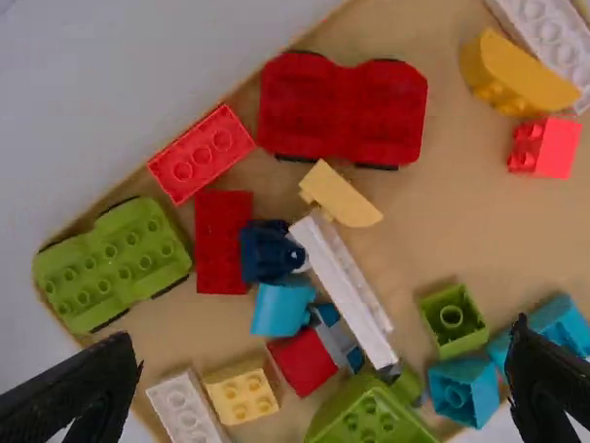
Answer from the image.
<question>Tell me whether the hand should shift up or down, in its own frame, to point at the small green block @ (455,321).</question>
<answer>down</answer>
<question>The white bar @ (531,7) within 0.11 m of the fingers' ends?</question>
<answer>No</answer>
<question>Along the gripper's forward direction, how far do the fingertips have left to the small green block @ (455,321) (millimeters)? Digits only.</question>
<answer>111</answer>
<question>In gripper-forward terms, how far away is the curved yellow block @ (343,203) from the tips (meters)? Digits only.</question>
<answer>0.128</answer>
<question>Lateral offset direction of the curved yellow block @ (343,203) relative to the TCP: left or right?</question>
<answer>right</answer>
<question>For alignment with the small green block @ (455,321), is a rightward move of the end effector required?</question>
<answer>Yes</answer>
